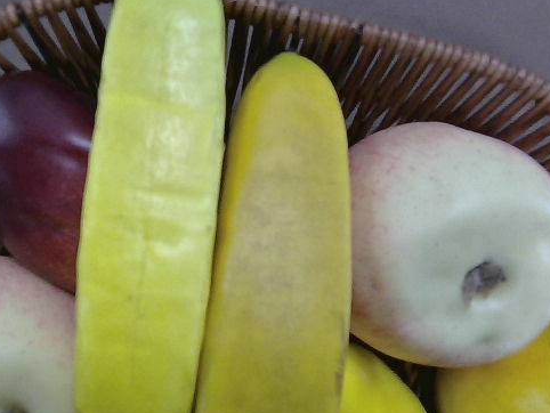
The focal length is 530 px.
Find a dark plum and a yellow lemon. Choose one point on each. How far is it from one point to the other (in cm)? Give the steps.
Dark plum: pixel (27, 131), depth ~ 15.8 cm
Yellow lemon: pixel (507, 410), depth ~ 17.1 cm
Difference across the image ~ 17.4 cm
Depth difference = 17.1 - 15.8 = 1.3 cm
Total distance = sqrt(difference across the image**2 + depth difference**2) = sqrt(17.4**2 + 1.3**2) = 17.4 cm
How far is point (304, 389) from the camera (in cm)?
13.3
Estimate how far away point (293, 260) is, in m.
0.14
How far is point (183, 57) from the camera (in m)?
0.13
